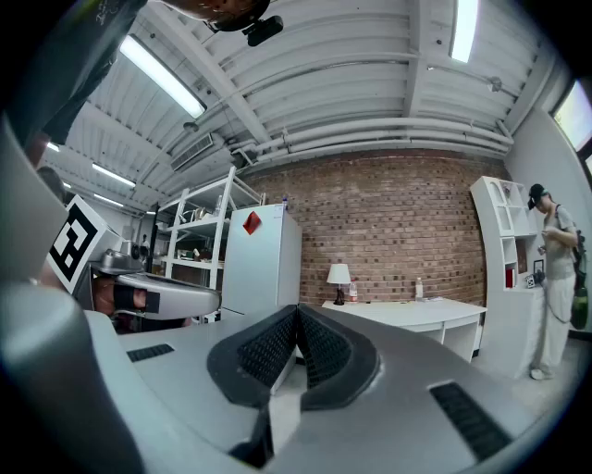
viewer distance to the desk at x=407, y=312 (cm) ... 74
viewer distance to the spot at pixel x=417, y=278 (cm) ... 100
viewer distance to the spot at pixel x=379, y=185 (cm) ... 136
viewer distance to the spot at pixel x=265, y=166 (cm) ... 198
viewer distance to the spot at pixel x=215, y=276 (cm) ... 102
